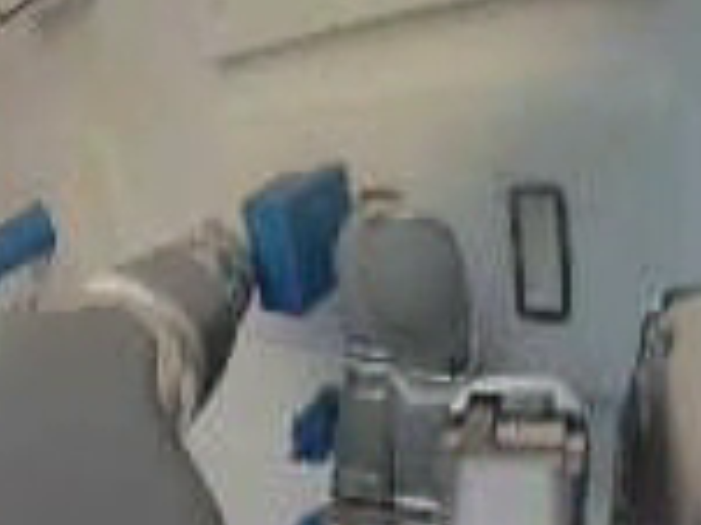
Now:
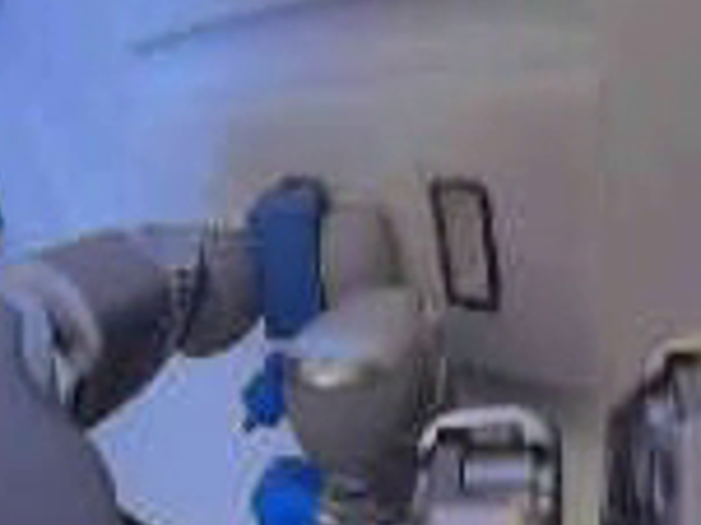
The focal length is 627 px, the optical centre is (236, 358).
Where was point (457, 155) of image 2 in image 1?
[534, 162]
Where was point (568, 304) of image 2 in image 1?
[632, 311]
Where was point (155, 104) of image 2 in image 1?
[236, 121]
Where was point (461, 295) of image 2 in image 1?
[534, 307]
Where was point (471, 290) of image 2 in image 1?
[543, 301]
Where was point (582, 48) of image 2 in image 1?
[651, 61]
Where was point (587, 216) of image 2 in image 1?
[652, 220]
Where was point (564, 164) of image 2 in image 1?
[632, 170]
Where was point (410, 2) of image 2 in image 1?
[499, 20]
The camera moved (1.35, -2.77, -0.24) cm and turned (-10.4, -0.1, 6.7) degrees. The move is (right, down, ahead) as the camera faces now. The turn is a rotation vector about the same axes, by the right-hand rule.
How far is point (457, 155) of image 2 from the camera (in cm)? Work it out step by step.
Same point in image 1: (534, 162)
Lens distortion: too large to triangulate
Estimated depth ≈ 10.6 cm
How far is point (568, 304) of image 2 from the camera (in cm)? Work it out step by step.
Same point in image 1: (632, 311)
Lens distortion: too large to triangulate
Estimated depth ≈ 10.7 cm
